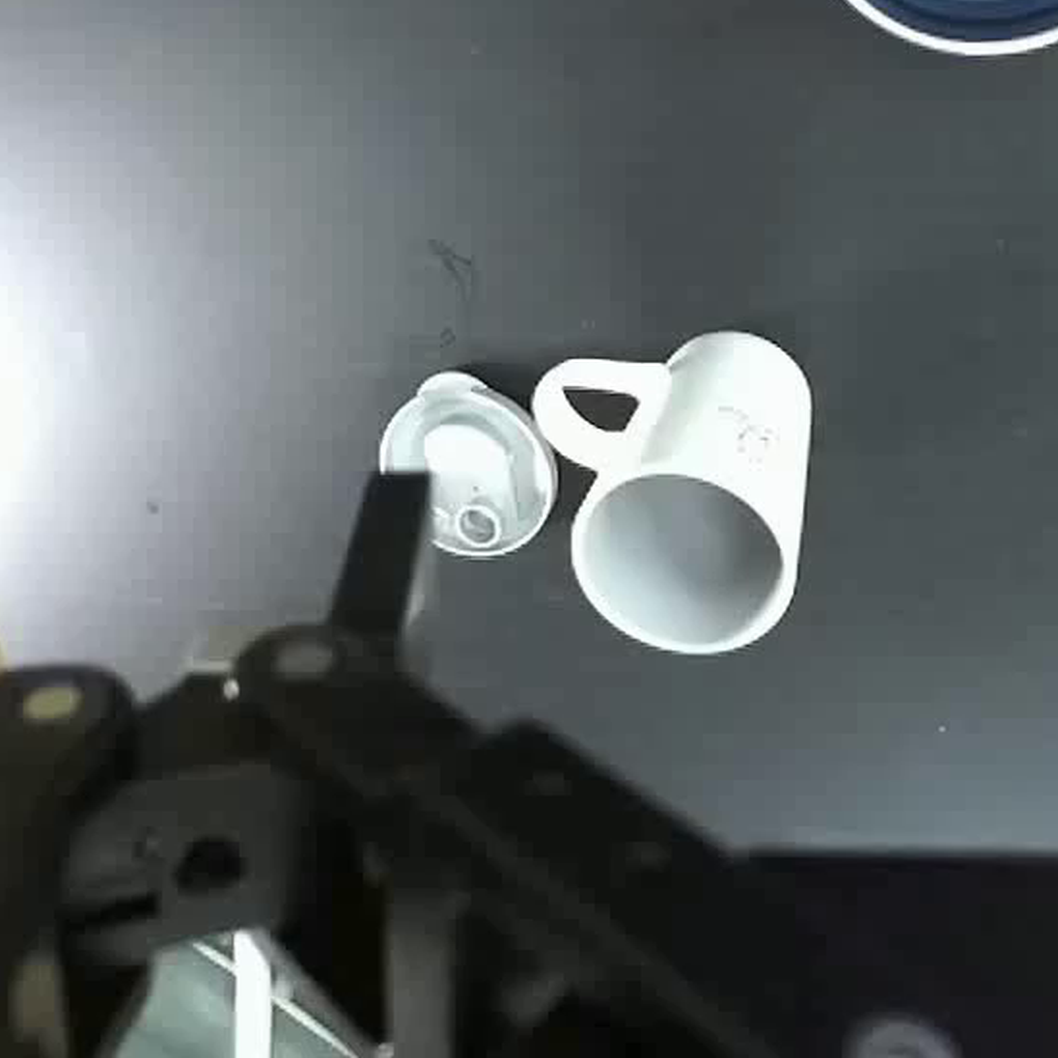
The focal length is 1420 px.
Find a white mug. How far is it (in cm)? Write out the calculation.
Location: (690, 520)
Endpoints: (664, 365), (719, 652)
Apparent size = sqrt((719 - 664)**2 + (652 - 365)**2) = 292 px
Actual size ~ 12.2 cm
Depth = focal length * actual size / apparent size = 1420 * 12.2 / 292 = 59.3 cm
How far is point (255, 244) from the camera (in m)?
0.662
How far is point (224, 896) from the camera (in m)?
0.115
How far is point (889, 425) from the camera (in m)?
0.621
